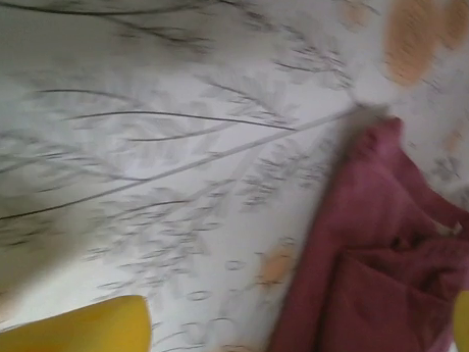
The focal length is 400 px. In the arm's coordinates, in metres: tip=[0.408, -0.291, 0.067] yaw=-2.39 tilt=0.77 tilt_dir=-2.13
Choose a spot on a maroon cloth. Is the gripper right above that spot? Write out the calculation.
Maroon cloth: at (362, 339)
Where the gripper would land: (197, 245)
Error right in the image ≈ 0.072 m
Error up in the image ≈ -0.068 m
Image right, in the arm's axes = (cos(yaw), sin(yaw)) = (cos(-2.39), sin(-2.39)) = (-0.731, -0.683)
Image up, in the arm's axes = (-sin(yaw), cos(yaw)) = (0.683, -0.731)
Move = error right × image right + error up × image up = 0.072 × (-0.731, -0.683) + (-0.068) × (0.683, -0.731) = (-0.099, 0.001) m
New position = tip + move = (0.408, -0.291) + (-0.099, 0.001) = (0.309, -0.290) m
Distance to move = √((-0.099)² + 0.001²) = 0.099 m
Lined up (within 0.02 m)? 0.099 ≥ 0.02, so no
